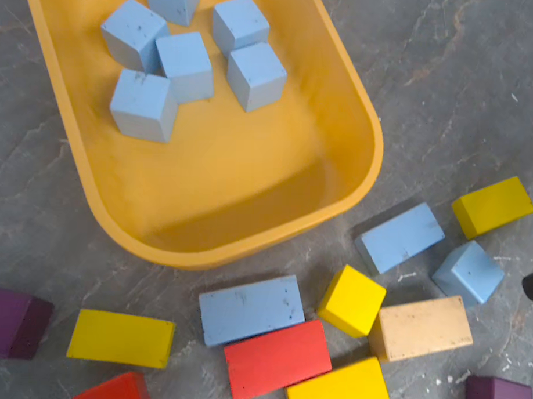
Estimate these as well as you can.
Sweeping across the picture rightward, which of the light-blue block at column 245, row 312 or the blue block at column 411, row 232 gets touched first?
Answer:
The light-blue block.
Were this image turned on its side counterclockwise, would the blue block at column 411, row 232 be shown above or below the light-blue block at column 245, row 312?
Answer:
Above.
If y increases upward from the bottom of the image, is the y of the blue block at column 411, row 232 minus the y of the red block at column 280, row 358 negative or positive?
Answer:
Positive.
